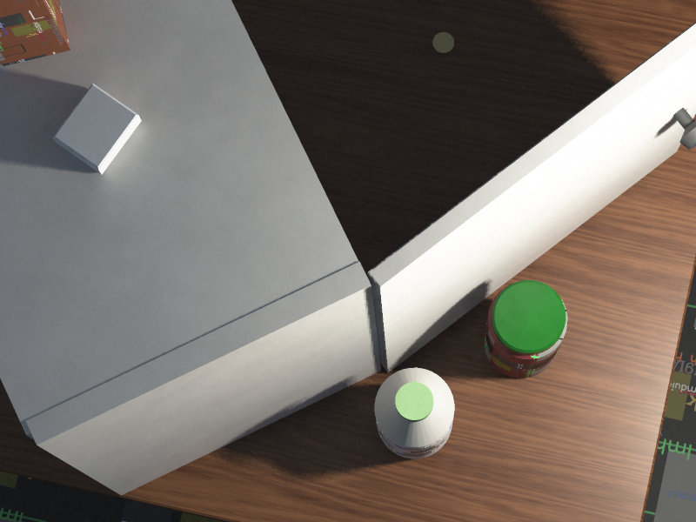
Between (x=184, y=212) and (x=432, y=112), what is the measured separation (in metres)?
0.53

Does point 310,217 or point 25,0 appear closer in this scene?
point 25,0

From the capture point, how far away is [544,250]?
6.779 ft

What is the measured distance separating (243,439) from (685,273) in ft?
1.31

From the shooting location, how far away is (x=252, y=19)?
213.1 centimetres

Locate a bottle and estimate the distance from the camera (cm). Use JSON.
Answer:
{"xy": [414, 412], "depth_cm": 191.5}

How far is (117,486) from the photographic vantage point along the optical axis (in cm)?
199.9

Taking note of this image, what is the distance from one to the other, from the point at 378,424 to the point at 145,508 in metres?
0.80

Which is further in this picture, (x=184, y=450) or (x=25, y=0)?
(x=184, y=450)

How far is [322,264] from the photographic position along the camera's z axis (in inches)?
63.82

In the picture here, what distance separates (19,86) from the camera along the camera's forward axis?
5.402ft

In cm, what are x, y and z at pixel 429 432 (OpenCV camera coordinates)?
(6.4, 13.6, 194.8)

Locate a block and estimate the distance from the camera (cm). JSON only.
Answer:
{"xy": [97, 129], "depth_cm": 162.0}

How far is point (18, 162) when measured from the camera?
1.64 metres

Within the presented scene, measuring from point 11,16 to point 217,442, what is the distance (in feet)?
1.90

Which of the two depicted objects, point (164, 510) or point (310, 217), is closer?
point (310, 217)

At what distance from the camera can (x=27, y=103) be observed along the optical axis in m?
1.64

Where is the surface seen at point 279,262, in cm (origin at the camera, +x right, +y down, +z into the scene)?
(-4.5, 0.1, 162.2)

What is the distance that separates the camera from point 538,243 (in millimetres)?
1998
